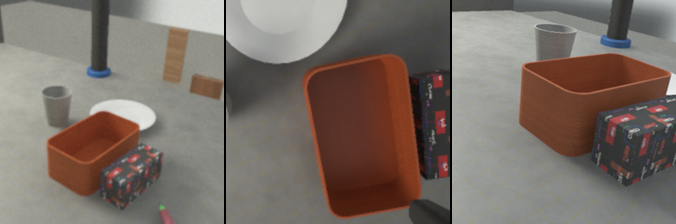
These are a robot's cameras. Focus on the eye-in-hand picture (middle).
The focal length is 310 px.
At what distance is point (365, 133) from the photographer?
469mm

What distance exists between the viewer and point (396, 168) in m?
0.49

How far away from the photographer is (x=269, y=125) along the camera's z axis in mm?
448

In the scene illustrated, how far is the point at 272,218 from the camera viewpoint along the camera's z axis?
18.64 inches
